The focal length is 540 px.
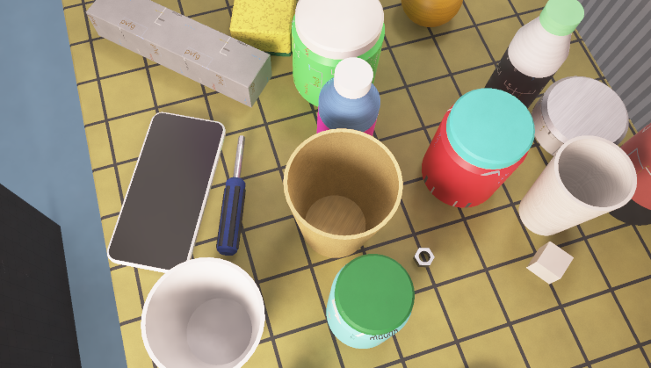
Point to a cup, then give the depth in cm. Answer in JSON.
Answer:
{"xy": [202, 320], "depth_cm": 47.5}

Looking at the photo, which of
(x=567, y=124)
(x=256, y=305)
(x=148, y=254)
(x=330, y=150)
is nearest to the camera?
(x=256, y=305)

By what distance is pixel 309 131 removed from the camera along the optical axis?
1.811ft

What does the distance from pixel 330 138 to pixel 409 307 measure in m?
0.145

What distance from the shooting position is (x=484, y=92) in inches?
17.85

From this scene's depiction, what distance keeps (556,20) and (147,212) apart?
389mm

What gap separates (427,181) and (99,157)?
323mm

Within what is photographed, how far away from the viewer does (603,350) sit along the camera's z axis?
0.484 metres

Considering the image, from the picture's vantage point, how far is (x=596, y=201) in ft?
1.561

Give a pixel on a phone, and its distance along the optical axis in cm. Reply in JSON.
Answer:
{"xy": [167, 193], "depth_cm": 51.2}

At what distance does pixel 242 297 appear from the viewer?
0.458m

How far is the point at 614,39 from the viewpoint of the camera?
2.762 ft

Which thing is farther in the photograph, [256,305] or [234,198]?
[234,198]

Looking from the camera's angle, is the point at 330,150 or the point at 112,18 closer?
the point at 330,150

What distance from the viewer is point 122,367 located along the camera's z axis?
109.5 cm

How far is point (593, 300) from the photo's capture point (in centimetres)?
50.0

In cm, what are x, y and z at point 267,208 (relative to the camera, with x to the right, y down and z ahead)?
(-5.6, 2.4, 52.0)

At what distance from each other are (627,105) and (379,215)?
59.8 cm

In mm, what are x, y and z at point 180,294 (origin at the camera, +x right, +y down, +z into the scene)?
(-118, 90, 439)

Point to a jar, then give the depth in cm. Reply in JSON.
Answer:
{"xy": [370, 300], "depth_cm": 38.8}
